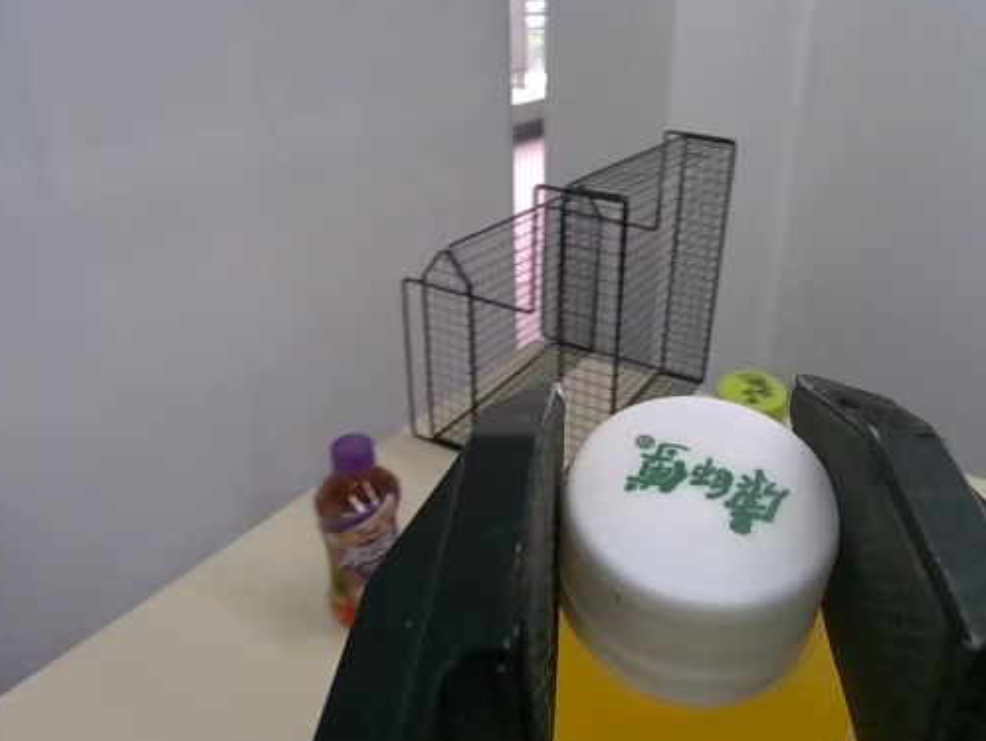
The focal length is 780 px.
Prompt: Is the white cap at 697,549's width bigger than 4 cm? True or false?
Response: false

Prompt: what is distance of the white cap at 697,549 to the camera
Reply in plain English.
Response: Relative to the camera, the white cap at 697,549 sits at a depth of 77 mm.

